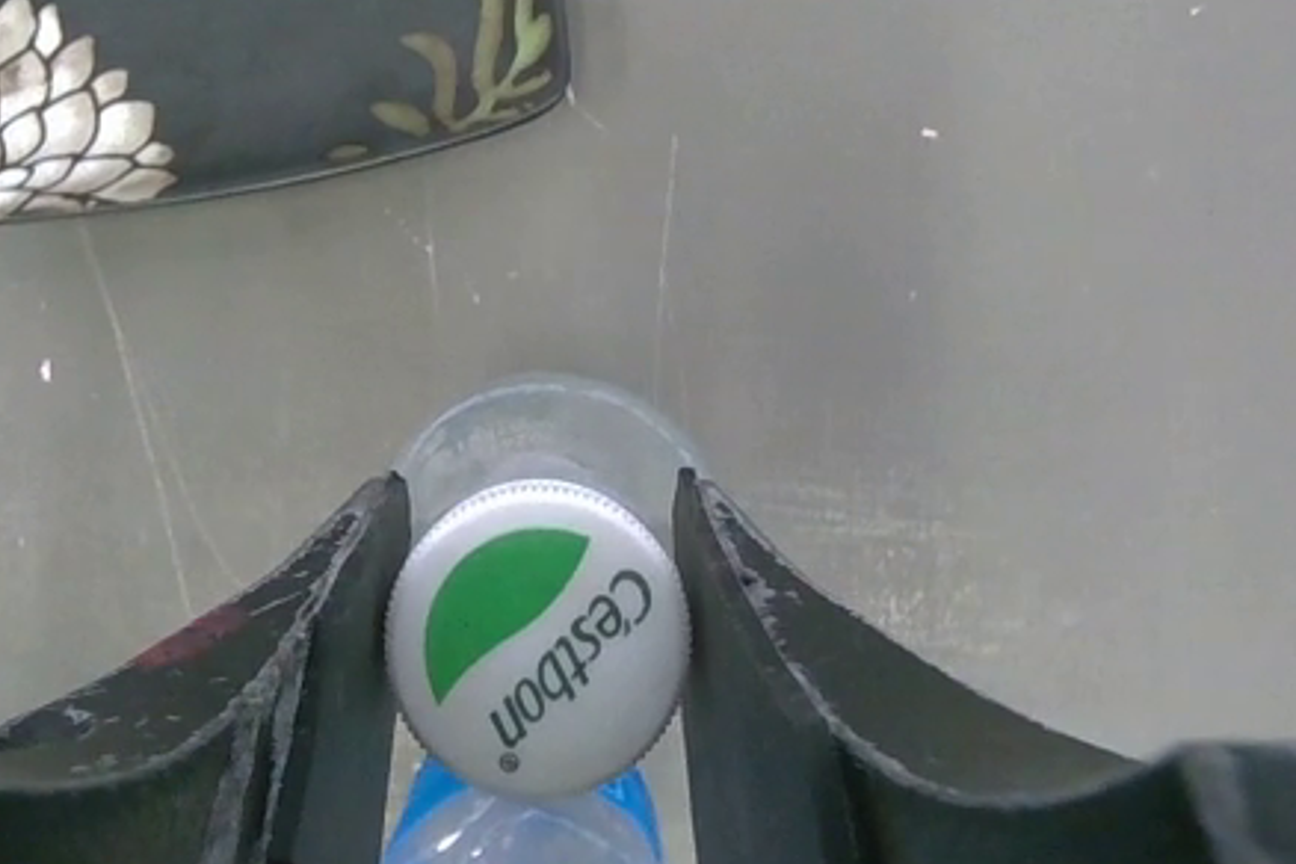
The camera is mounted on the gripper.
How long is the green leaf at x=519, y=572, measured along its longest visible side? Roughly 1.9 centimetres.
